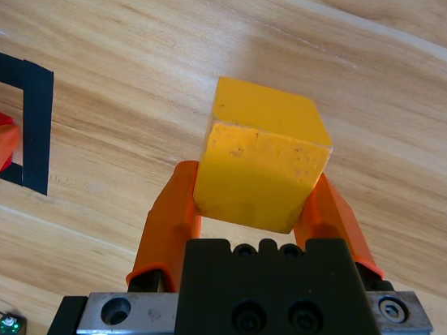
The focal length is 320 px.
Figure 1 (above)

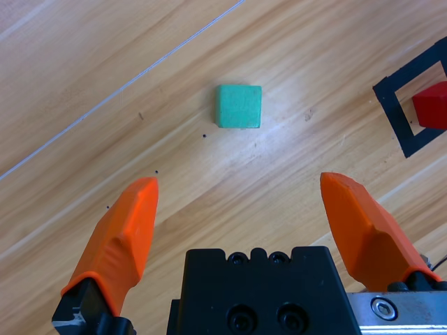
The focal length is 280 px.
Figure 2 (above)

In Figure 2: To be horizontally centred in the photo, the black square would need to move left.
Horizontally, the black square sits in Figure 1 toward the left.
